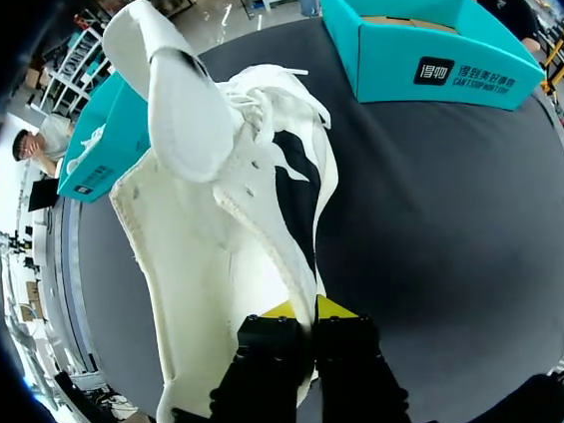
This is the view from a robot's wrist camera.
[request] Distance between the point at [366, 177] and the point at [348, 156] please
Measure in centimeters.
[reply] 3.7
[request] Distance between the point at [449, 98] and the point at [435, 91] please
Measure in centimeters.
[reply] 3.8
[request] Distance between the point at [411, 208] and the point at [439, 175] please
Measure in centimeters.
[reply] 6.7
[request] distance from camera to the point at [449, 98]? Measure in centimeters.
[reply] 21.8
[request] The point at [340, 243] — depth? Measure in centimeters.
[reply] 24.1
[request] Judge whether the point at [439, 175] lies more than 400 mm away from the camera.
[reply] No.
